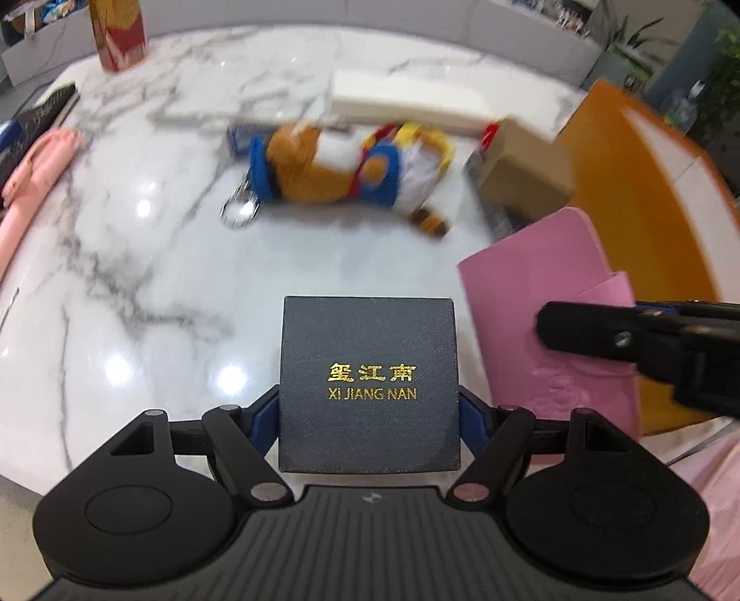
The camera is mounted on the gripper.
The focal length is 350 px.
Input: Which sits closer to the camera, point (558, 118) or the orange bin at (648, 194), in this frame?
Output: the orange bin at (648, 194)
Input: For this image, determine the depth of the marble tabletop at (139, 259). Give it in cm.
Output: 20.3 cm
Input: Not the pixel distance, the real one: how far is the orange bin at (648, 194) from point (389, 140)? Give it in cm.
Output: 19.7 cm
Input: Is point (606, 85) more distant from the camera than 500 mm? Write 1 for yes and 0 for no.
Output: 0
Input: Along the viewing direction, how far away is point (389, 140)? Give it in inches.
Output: 8.6 in
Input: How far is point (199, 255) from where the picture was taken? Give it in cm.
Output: 21.2 cm
